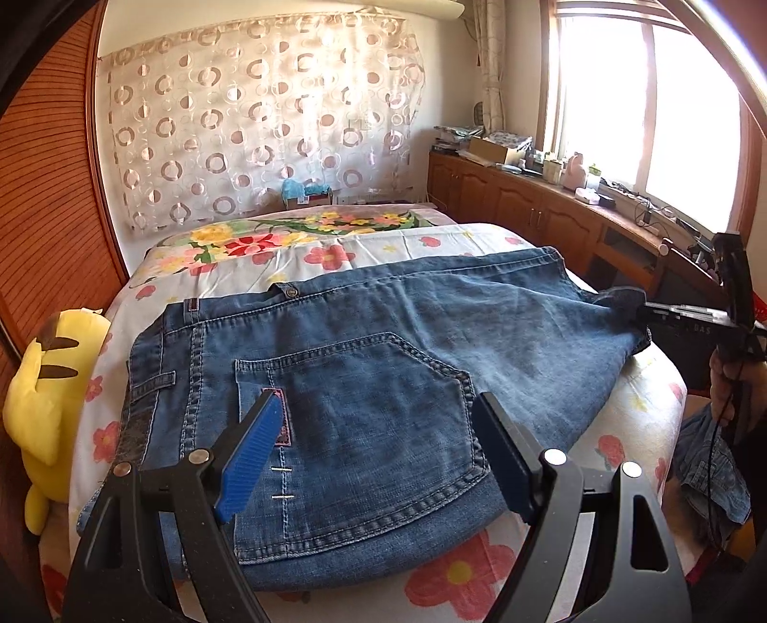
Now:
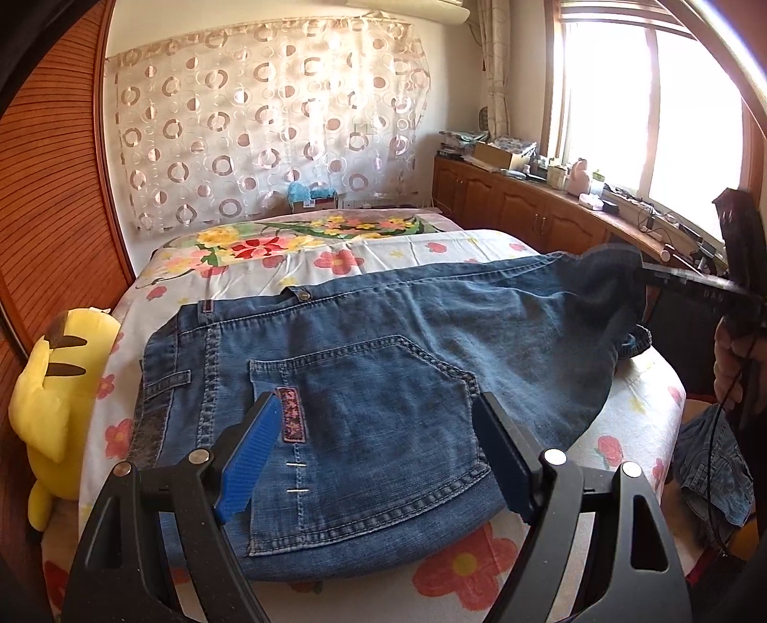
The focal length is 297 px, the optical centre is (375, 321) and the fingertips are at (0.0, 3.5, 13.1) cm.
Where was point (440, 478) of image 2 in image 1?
[433, 483]
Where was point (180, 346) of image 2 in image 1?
[166, 346]
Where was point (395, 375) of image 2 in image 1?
[386, 375]
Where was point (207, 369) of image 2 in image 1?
[192, 369]
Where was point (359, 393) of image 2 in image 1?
[348, 393]
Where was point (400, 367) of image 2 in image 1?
[391, 365]
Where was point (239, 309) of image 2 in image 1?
[225, 307]
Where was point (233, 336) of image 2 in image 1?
[218, 335]
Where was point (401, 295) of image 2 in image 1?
[392, 290]
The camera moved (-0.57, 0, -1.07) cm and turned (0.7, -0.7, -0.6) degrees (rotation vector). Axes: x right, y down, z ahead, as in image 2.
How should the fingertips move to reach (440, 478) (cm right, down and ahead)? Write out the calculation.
In image 1: (433, 483)
Lens distortion: too large to triangulate
Estimated depth ≈ 15.2 cm
Right of the camera ≈ 3.8 cm
Down from the camera ≈ 9.1 cm
Offset = (right, down, depth) − fingertips = (3.8, 9.1, 15.2) − (0.0, 3.5, 13.1) = (3.8, 5.6, 2.1) cm
Between the fingers? no
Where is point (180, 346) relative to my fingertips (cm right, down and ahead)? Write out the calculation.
In image 1: (166, 346)
Lens distortion: too large to triangulate
Estimated depth ≈ 22.2 cm
Right of the camera ≈ -17.3 cm
Down from the camera ≈ 2.2 cm
Offset = (right, down, depth) − fingertips = (-17.3, 2.2, 22.2) − (0.0, 3.5, 13.1) = (-17.3, -1.3, 9.1) cm
Between the fingers? no
